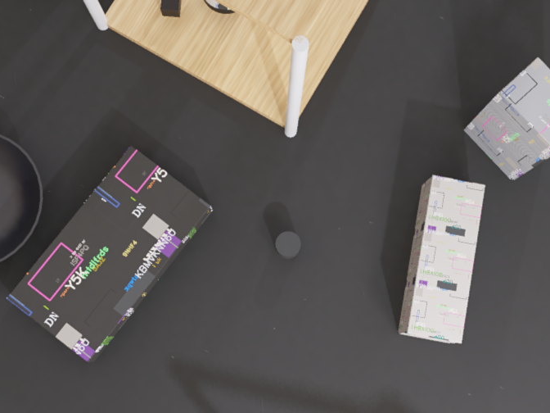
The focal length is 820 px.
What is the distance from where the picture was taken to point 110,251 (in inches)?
39.72

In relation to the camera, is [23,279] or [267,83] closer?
[23,279]

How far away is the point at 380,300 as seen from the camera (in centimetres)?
104.0

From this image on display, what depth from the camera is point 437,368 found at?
1.027 m

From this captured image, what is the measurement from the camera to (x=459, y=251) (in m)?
0.979

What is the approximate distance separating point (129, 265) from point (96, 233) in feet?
0.183

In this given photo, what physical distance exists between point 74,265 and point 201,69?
29.7 cm

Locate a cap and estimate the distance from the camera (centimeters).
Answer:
(287, 244), 102.1 centimeters

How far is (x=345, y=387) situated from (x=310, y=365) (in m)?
0.052

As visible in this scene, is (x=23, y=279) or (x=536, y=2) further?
(x=536, y=2)

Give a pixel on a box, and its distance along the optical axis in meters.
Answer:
[529,120], 0.904 meters

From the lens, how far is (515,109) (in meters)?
0.908

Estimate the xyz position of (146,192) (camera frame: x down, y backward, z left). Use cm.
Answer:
(-1.7, -102.1, 15.9)

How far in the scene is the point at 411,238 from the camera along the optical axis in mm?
1053

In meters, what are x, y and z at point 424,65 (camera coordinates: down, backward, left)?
(-0.188, -1.090, -0.199)

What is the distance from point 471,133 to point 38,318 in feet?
1.931

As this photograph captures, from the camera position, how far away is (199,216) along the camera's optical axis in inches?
40.03

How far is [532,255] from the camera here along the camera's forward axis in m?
1.051
